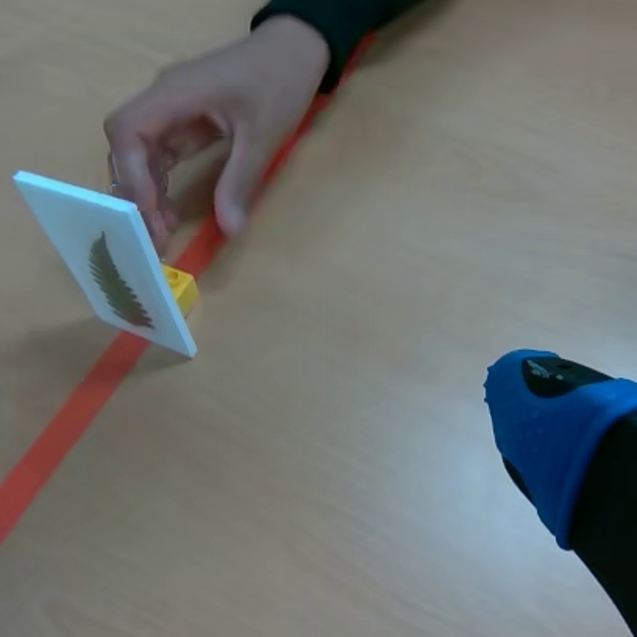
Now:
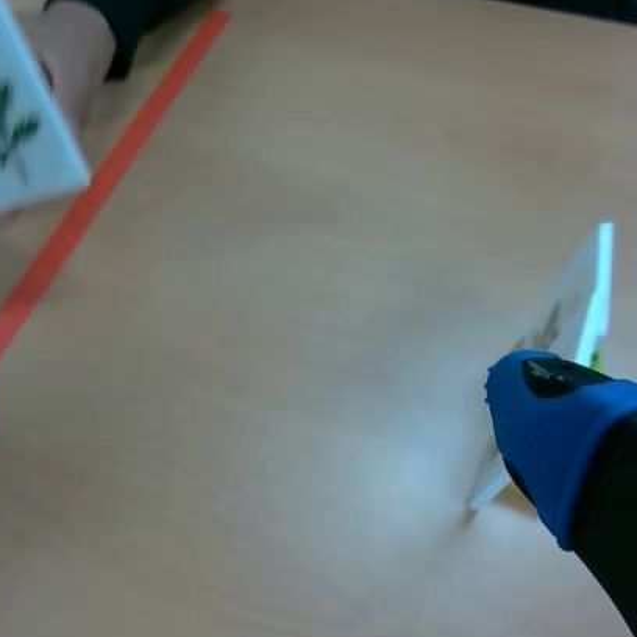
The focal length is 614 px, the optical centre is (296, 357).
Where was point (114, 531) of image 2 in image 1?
[278, 510]
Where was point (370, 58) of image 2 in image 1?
[584, 23]
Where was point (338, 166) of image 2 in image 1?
[540, 142]
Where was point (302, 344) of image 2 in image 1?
[490, 335]
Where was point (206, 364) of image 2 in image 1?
[384, 345]
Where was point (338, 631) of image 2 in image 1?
out of view
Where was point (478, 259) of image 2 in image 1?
out of view
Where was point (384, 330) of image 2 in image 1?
[586, 329]
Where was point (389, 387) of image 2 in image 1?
hidden
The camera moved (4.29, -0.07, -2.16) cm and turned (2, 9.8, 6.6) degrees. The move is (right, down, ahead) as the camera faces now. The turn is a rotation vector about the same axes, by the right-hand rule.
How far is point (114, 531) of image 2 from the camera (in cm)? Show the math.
Match in image 1: (278, 510)
Lens distortion: small
Corrected for the turn = (278, 510) rotated by (-2, -9.8, -6.6) degrees = (191, 543)
Shift in x = 191 - 114 = 77 px
Pixels from centre = 191 - 296 = -105 px
Depth = (focal length * move right - pixels from centre * move ahead) / shift = (614 * 4.29 - (-105) * (-2.16)) / 77 = (2634.06 - 226.8) / 77 = 2407.26 / 77 = 31.3 cm
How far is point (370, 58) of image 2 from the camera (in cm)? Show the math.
Match in image 1: (584, 23)
Lens distortion: too large to triangulate
Depth: about 49.9 cm
